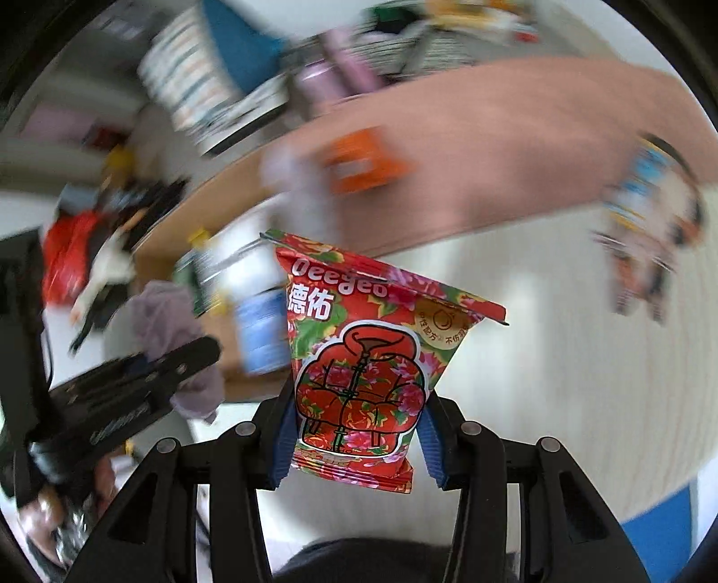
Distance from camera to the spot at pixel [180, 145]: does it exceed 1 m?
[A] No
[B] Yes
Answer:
B
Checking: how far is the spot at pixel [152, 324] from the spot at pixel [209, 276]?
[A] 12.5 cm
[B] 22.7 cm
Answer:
B
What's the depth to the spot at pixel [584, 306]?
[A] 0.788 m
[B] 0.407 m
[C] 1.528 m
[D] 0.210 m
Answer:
D
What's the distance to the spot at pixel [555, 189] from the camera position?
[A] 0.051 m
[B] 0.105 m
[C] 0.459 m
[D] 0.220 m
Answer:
D
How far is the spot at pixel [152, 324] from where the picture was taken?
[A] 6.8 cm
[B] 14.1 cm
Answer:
B
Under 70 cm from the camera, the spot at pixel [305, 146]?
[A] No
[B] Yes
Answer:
B
